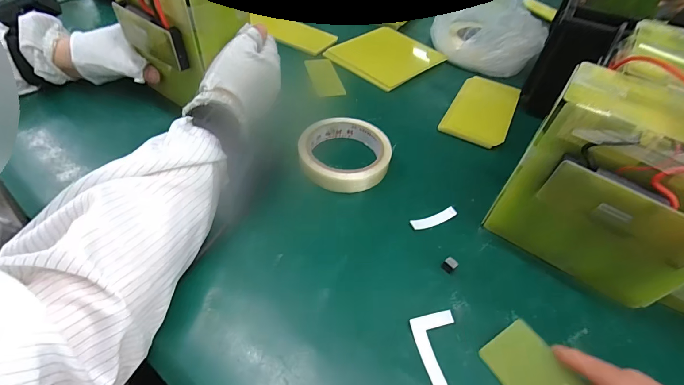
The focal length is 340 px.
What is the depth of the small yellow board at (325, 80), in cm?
49.6
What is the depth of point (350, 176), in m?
0.356
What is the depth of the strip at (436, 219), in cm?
33.1
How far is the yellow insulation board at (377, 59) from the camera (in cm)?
54.3
